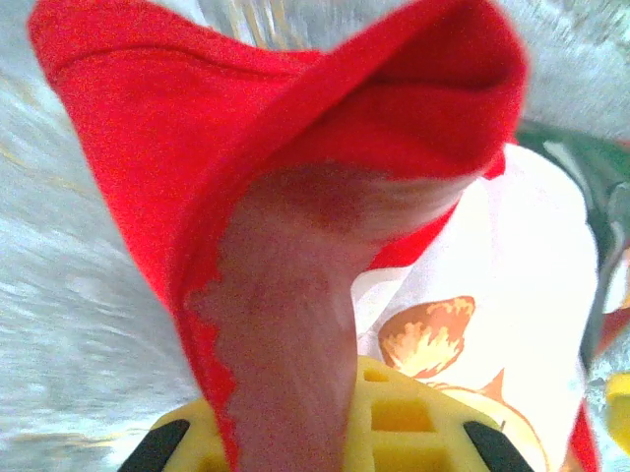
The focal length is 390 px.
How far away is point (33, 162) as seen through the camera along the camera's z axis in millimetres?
123

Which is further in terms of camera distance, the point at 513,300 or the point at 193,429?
the point at 513,300

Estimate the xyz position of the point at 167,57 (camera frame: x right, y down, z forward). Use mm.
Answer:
(-49, -57, 123)

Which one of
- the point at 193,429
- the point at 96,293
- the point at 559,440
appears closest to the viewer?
the point at 193,429

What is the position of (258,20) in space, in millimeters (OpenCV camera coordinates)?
(-22, -77, 137)

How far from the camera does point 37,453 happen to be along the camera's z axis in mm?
136

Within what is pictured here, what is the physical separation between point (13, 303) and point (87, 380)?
3.6cm

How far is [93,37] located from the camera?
0.385 ft

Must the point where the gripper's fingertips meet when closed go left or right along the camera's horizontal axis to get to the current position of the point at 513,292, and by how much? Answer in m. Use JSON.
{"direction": "right", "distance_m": 0.058}

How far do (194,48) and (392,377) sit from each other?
0.117m

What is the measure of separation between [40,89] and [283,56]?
0.079 meters

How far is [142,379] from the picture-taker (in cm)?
14.3

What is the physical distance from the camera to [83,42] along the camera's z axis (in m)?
0.117

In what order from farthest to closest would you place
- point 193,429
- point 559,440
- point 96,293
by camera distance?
point 96,293
point 559,440
point 193,429

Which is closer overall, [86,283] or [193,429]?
[193,429]

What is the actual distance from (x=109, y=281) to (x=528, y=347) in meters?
0.139

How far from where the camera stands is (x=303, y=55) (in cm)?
14.1

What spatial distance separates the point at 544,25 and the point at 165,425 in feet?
0.693

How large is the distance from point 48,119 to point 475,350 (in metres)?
0.151

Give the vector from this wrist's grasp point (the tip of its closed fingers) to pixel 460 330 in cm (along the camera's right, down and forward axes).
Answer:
(4.0, -0.7, 2.0)

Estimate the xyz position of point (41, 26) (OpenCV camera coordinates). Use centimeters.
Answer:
(-8.5, -6.5, 11.7)

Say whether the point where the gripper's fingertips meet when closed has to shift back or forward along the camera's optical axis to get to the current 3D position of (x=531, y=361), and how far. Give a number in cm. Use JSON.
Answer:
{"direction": "forward", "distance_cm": 2.1}

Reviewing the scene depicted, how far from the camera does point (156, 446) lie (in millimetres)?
57

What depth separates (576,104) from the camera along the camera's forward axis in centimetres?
18.5

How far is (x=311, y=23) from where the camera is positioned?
0.142 m

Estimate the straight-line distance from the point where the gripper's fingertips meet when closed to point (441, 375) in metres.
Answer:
0.038
